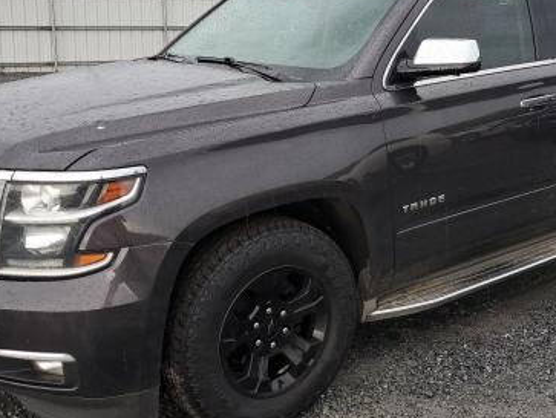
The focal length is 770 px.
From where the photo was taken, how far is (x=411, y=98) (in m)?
3.27

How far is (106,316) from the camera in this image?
2.57 meters

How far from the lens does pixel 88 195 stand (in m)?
2.55

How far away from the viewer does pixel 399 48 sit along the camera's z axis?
10.8 ft

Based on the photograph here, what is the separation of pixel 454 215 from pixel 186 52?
1643 mm

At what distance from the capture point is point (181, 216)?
8.71 ft

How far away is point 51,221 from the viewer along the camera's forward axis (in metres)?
2.53

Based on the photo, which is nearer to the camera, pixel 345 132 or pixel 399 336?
pixel 345 132

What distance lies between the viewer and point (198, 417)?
2933 mm

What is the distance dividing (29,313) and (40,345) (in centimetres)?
11

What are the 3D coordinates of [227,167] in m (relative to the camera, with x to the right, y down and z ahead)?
(-0.18, -0.15, 2.76)

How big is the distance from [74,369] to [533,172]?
7.78 ft

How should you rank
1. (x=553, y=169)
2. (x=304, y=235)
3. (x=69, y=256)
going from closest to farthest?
(x=69, y=256)
(x=304, y=235)
(x=553, y=169)

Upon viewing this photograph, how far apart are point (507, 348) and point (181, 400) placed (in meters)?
1.74

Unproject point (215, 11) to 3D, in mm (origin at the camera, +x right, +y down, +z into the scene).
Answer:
(-361, -1142, 4469)

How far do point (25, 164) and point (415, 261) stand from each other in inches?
67.0

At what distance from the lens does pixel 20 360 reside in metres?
2.62

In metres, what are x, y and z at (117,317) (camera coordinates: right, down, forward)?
(-0.52, 0.35, 2.59)

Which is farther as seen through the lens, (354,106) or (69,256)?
(354,106)

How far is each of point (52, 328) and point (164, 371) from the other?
0.50 m

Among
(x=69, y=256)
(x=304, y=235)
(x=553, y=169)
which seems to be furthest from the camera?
(x=553, y=169)

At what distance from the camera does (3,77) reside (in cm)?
1909
